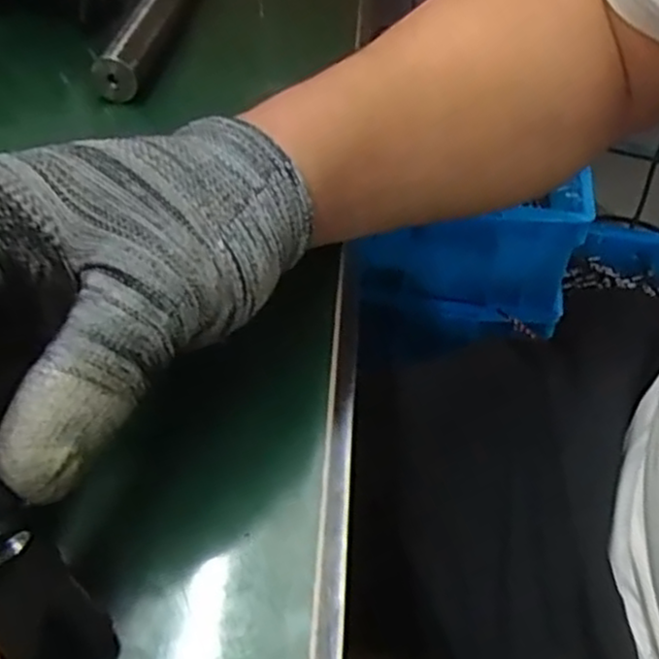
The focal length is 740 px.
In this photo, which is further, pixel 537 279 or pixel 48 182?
pixel 537 279

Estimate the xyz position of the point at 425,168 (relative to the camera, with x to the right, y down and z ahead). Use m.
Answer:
(0.038, -0.063, 0.285)

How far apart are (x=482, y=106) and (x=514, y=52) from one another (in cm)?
2.8

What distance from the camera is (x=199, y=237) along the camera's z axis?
0.655 ft

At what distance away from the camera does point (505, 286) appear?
2.927ft

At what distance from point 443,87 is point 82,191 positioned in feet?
0.496

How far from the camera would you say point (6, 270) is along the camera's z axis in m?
0.188

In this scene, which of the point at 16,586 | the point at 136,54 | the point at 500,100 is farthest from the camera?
the point at 136,54

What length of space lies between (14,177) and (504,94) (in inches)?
7.76

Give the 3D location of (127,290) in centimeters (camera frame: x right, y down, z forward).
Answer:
(-5.1, -1.0, 18.9)

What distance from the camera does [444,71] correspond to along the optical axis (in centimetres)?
28.2

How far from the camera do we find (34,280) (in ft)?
0.632

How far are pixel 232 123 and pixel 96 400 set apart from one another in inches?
3.78

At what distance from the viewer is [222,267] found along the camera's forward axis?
0.204m

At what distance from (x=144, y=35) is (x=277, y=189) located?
234mm

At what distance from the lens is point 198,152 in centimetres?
21.4

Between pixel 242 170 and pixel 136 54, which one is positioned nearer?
pixel 242 170

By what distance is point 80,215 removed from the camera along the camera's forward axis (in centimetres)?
19.1

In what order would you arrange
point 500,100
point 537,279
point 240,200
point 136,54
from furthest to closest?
point 537,279, point 136,54, point 500,100, point 240,200

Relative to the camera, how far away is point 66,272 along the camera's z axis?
19.5 cm

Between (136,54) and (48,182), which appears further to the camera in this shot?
(136,54)

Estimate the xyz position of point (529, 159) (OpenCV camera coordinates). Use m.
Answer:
(0.089, -0.075, 0.320)

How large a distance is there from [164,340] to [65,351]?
24 mm
